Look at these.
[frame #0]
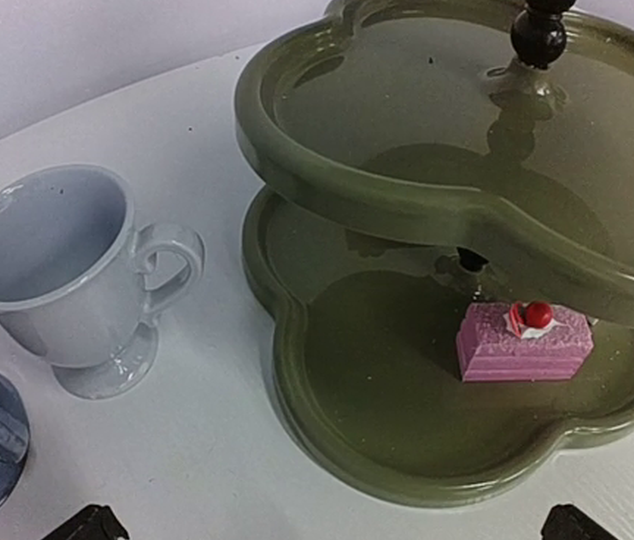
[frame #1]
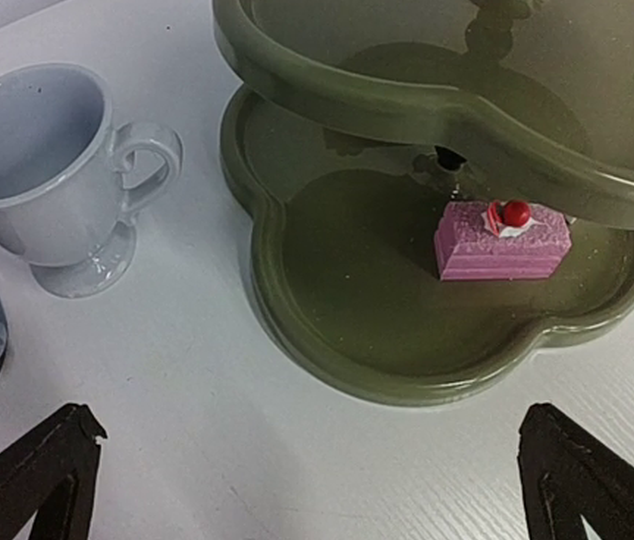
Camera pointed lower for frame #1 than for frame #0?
Yes.

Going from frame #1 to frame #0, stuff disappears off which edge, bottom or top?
Bottom.

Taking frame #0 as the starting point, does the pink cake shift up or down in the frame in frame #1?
Up.

